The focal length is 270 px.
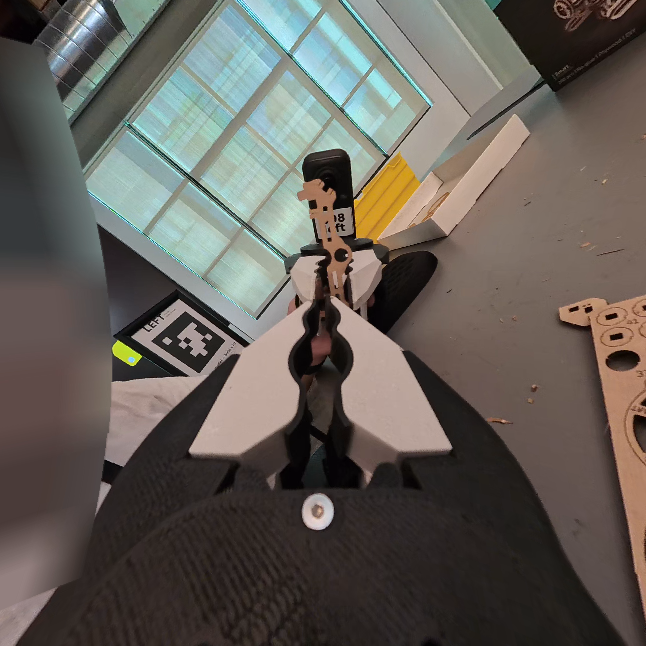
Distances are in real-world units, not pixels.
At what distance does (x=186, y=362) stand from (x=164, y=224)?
2.482 metres

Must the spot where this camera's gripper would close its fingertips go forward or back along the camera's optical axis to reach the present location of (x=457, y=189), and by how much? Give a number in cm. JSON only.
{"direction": "forward", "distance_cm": 18.3}

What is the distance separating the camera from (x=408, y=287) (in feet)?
1.007

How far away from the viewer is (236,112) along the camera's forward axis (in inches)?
103.76

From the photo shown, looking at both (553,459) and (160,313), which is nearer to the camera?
(553,459)

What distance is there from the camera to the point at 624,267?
0.461 ft

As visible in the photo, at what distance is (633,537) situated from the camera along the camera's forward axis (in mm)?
82

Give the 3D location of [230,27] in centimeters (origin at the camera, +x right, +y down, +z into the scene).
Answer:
(-86.0, -274.9, 252.4)

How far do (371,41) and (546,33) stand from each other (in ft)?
11.511

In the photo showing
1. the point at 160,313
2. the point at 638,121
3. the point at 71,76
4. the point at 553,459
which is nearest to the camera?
the point at 553,459

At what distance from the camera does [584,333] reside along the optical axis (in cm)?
13.5

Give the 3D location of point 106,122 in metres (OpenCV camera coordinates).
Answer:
(-1.914, -1.771, 2.396)

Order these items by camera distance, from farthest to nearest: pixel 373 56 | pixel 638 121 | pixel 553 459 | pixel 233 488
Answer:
1. pixel 373 56
2. pixel 638 121
3. pixel 553 459
4. pixel 233 488

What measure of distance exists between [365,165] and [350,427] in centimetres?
335.6

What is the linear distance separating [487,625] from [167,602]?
46 millimetres

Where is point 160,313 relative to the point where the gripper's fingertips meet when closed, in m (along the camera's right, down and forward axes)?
(-0.466, -0.014, 0.626)

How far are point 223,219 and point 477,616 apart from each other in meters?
3.097

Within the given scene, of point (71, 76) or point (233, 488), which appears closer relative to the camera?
point (233, 488)

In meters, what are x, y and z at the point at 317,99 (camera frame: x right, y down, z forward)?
(-0.060, -2.266, 2.743)

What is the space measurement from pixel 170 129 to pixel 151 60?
1.677 feet

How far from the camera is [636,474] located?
89 millimetres

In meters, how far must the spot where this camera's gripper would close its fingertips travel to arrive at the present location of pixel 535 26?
0.459

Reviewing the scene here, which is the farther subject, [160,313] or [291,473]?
[160,313]

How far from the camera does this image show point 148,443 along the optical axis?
0.218ft

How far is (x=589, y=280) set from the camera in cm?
15.1

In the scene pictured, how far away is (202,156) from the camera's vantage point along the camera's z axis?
2638 millimetres

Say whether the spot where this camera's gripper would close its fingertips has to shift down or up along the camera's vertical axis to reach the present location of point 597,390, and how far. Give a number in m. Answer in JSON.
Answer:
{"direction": "down", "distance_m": 0.042}
